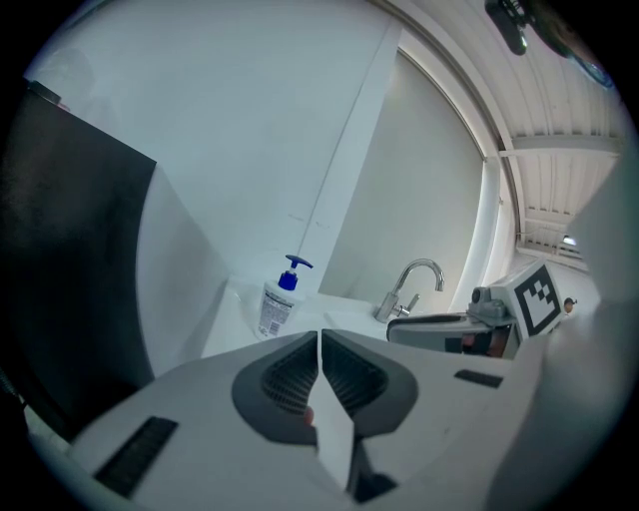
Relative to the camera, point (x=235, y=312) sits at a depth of 27.6 cm.
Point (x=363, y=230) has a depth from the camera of 59.7 cm.
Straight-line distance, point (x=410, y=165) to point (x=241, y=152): 74.3 cm.
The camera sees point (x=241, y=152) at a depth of 29.3 cm.
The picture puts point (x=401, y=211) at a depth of 64.9 cm.
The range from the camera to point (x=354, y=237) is 59.0 cm.
